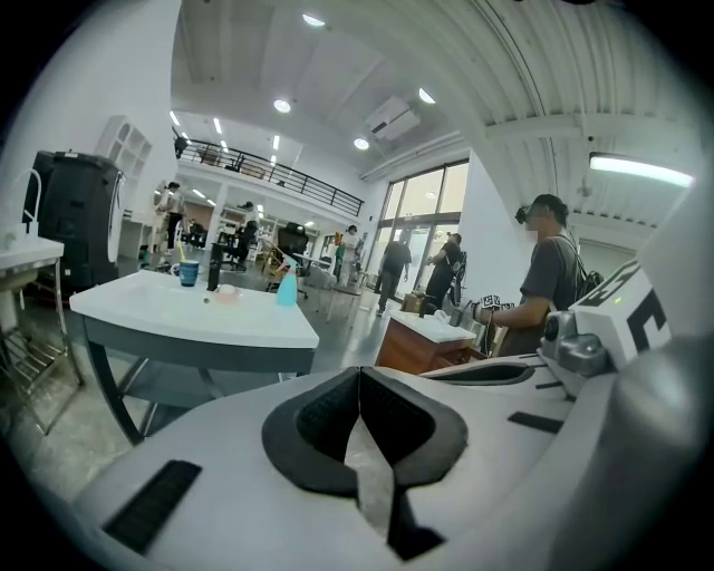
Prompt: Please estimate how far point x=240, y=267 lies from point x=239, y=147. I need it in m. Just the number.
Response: 5.013

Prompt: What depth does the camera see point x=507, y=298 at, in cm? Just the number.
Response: 228.6

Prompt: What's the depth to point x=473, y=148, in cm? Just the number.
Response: 131.6

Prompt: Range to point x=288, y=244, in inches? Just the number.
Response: 97.4

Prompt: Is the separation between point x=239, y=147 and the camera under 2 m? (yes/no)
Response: no

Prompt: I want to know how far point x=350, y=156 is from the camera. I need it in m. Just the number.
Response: 5.583

